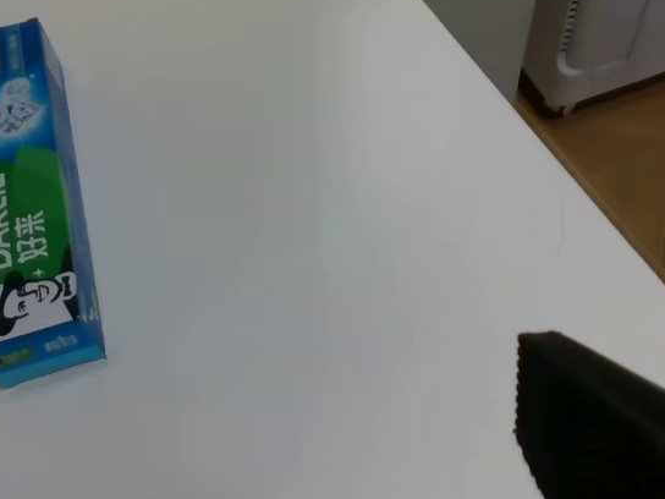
The point at (20, 483) has a depth from the camera of thirty-one centimetres.
The depth of the point at (380, 357) is thirty-three centimetres.
The nearer to the camera, of the point at (259, 417) and the point at (334, 127), is the point at (259, 417).
Of the point at (438, 434) and the point at (401, 153), the one farther from the camera is the point at (401, 153).
Along the camera's viewing axis, the point at (401, 122) is forty-two centimetres out.
The real-world distance between the point at (438, 434) and the point at (259, 417) is approximately eight centimetres.
